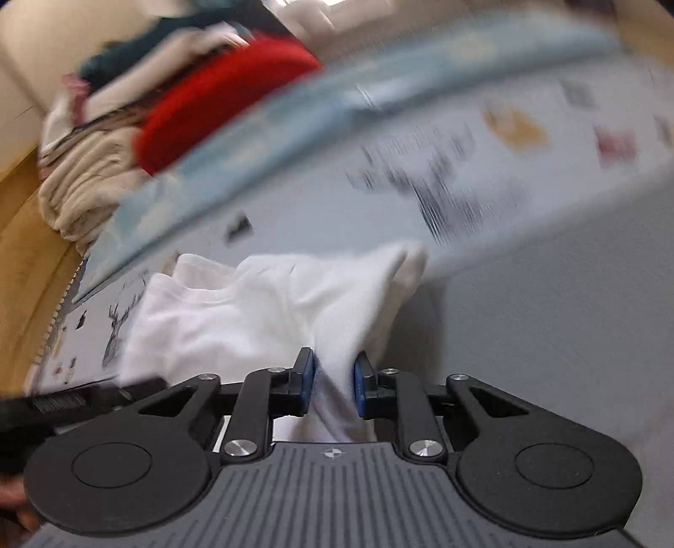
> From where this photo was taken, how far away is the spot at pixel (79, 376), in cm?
52.1 centimeters
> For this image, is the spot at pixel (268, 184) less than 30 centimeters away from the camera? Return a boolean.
false
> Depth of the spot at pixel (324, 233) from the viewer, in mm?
395 millimeters
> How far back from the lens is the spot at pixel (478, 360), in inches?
8.4 inches
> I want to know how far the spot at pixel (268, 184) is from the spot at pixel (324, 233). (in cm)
24.0 centimeters
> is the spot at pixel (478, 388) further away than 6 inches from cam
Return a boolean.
false
